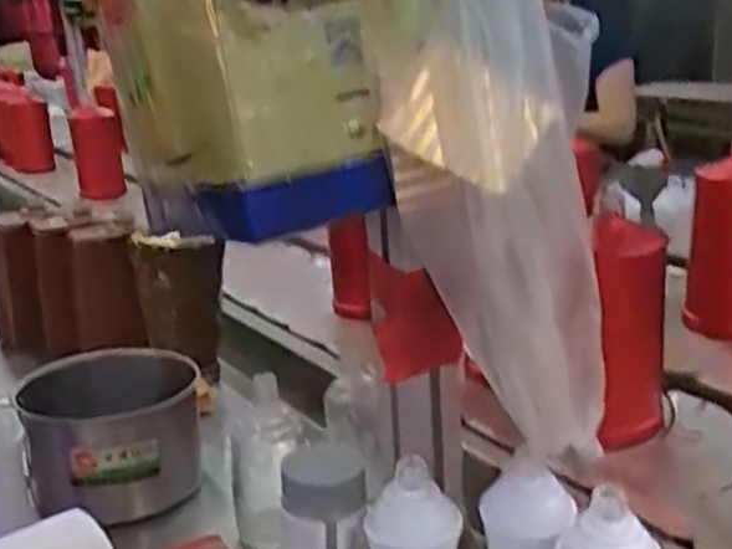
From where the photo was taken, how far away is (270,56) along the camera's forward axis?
0.42 m

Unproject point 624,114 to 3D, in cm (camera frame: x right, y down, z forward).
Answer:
(58.4, -36.1, 199.7)

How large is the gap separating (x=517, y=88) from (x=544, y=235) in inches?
2.92

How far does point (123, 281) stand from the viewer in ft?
3.06

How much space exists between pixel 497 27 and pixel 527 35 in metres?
0.01

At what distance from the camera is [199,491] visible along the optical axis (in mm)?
719

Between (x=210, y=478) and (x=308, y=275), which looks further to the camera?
(x=308, y=275)

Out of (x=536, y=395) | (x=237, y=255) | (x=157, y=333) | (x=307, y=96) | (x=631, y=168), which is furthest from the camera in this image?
(x=631, y=168)

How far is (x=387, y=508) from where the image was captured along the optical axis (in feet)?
1.66

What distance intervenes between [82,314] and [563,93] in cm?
67.6

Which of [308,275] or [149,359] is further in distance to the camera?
[308,275]

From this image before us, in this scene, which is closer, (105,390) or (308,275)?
(105,390)

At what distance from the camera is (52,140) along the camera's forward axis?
6.522 feet

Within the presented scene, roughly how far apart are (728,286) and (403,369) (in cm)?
45.1

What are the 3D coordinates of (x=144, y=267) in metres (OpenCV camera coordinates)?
(-0.217, -0.007, 0.886)

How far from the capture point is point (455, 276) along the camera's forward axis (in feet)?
1.61

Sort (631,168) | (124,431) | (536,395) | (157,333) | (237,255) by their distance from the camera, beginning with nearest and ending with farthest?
(536,395), (124,431), (157,333), (237,255), (631,168)

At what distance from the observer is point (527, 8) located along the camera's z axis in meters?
0.45

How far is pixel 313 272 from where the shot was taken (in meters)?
1.11

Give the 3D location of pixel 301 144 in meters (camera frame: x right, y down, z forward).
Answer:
(-0.031, -0.062, 0.428)

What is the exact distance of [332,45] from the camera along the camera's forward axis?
420 mm

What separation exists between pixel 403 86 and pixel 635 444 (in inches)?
15.65

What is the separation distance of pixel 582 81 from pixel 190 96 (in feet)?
0.74
